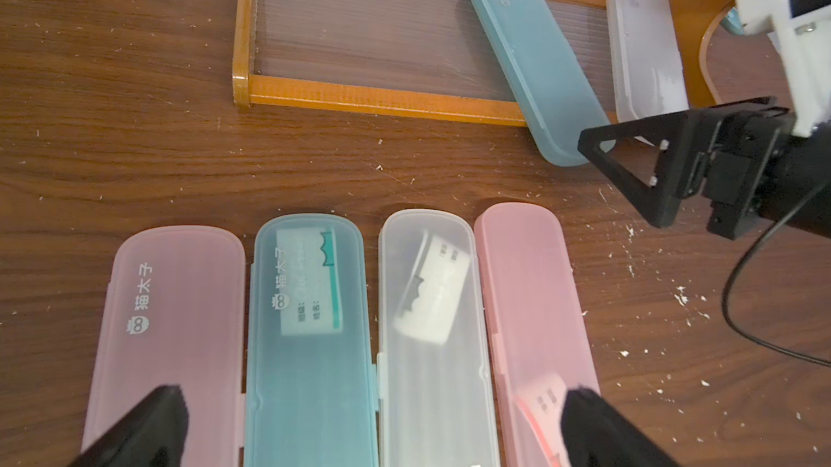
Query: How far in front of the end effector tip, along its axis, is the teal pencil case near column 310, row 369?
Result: Estimated 9.1 cm.
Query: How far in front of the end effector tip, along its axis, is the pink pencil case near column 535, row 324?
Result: Estimated 13.6 cm.
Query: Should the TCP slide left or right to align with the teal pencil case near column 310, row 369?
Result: The teal pencil case near column 310, row 369? left.
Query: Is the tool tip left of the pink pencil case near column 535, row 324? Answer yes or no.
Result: Yes.
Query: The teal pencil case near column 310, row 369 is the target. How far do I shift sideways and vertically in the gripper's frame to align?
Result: You'd move 4.6 cm to the left and 10.6 cm down.
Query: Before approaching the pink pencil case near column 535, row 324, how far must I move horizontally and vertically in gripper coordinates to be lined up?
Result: In the gripper's frame, pointing the fingers straight at the pink pencil case near column 535, row 324 calls for a shift of 11.0 cm to the right and 11.8 cm down.
